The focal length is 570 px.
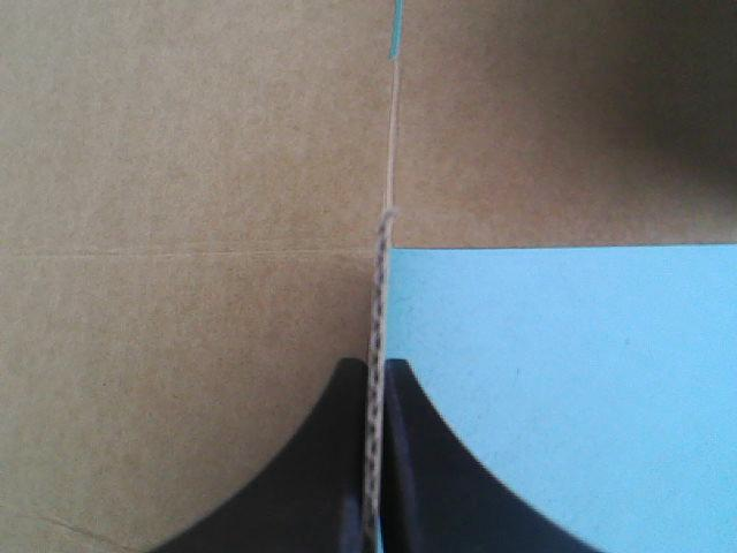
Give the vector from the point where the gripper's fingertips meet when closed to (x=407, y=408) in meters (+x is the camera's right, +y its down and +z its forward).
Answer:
(0.006, -0.005, -0.024)

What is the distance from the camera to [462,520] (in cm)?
6.6

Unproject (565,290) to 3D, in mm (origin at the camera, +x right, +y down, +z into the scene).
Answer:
(149, 31, 427)

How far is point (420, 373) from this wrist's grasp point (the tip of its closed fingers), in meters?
0.28

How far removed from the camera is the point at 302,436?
87 mm

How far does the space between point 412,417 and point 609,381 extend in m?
0.36

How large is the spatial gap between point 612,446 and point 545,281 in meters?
0.12

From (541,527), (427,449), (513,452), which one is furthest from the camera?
(513,452)

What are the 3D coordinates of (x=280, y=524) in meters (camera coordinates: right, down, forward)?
(-0.010, 0.031, 0.064)

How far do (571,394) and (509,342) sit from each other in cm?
5.6

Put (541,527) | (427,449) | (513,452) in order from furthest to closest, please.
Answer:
(513,452) → (427,449) → (541,527)

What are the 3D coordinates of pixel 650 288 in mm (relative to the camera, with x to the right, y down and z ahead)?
(217, 30, 439)

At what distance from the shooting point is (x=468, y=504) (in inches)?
2.75

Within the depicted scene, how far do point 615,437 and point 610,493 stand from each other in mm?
37

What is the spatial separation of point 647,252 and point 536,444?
177mm

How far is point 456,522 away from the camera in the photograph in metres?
0.07

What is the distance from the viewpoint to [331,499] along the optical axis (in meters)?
0.07

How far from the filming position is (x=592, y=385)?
40.9 cm

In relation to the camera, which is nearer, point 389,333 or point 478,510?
point 478,510

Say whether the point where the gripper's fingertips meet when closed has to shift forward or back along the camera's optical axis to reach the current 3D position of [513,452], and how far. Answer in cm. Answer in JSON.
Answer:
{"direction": "forward", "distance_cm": 26.2}

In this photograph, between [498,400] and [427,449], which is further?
[498,400]

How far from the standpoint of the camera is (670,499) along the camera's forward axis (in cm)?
39.4

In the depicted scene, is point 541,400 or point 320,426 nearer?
point 320,426

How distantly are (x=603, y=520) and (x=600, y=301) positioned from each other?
0.15 metres

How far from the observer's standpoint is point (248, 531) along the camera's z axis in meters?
0.06

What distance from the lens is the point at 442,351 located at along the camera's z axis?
397mm
